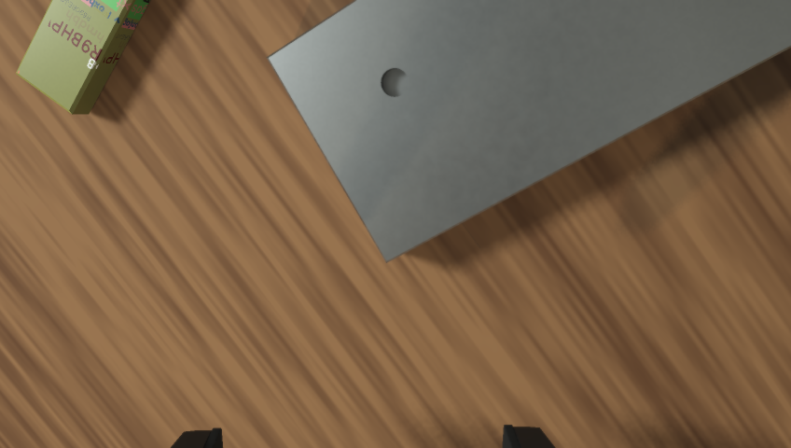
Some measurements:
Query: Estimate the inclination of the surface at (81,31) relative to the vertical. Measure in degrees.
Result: 90
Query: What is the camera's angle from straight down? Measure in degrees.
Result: 14
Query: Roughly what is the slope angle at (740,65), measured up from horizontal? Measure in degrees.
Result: 1
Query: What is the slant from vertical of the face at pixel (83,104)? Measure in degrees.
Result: 1
